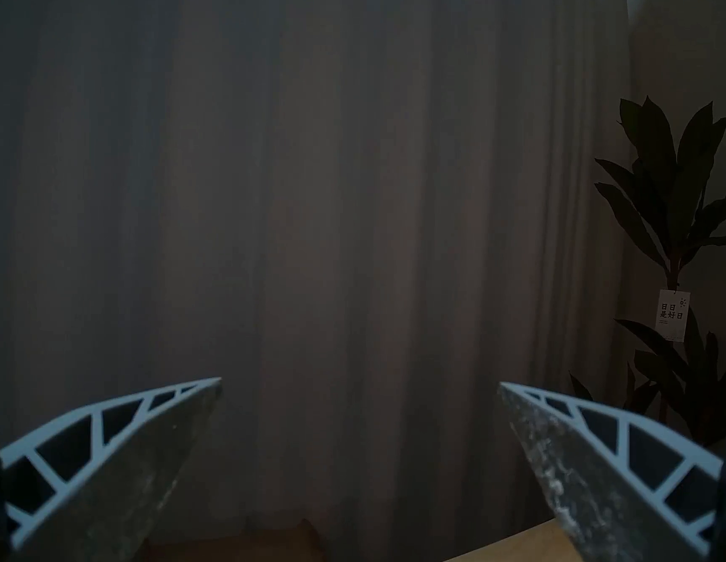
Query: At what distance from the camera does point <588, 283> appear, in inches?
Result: 48.9
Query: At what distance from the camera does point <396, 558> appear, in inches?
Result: 41.3
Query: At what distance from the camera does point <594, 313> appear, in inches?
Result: 49.7
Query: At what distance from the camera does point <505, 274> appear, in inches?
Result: 42.7
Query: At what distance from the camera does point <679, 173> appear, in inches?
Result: 34.8
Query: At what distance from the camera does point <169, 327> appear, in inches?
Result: 31.1
